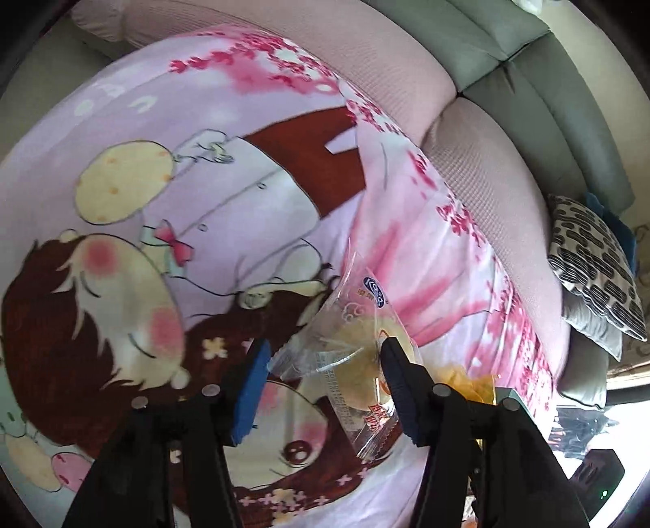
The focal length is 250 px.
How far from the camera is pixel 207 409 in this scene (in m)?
0.064

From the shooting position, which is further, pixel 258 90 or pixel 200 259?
pixel 258 90

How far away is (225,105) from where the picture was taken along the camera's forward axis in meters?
0.137

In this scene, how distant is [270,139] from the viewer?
148mm

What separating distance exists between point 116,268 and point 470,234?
317mm

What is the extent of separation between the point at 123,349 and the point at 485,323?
0.320 metres

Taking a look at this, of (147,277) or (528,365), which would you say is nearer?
(147,277)

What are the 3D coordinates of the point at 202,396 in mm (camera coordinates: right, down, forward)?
(-41, 39, 70)

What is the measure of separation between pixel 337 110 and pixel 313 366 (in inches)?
8.19

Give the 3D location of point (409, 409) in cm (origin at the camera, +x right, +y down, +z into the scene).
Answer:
(3.0, 4.6, 7.6)

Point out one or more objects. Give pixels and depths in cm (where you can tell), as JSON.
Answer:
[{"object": "pink cartoon blanket", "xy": [202, 202], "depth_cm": 12.1}, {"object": "clear-wrapped pale bun", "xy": [349, 361]}]

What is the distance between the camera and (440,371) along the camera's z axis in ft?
0.631

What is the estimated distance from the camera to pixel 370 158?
0.190 metres

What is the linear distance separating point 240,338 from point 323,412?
0.230ft

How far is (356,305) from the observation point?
0.130 meters

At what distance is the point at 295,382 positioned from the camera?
138 millimetres

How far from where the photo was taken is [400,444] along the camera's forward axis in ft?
0.532

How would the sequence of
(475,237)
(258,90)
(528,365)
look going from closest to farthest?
(258,90)
(475,237)
(528,365)
